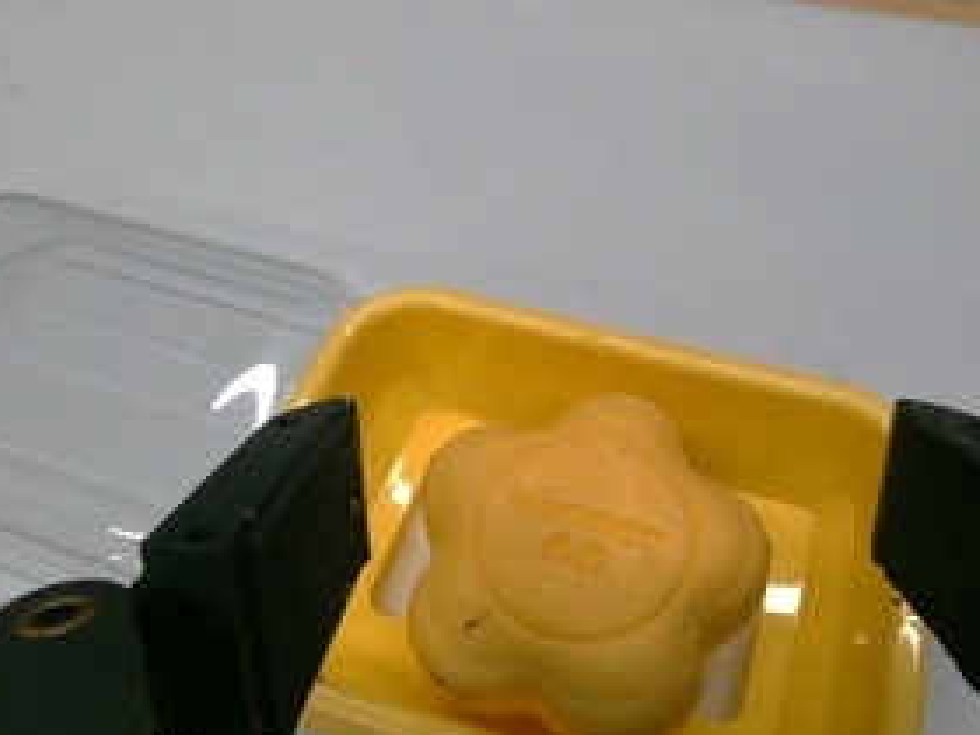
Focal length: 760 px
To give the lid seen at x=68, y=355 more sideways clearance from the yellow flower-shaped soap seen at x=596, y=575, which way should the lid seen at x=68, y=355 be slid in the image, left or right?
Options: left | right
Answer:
left
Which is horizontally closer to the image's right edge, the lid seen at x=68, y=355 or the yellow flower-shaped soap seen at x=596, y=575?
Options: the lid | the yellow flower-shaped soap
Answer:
the yellow flower-shaped soap
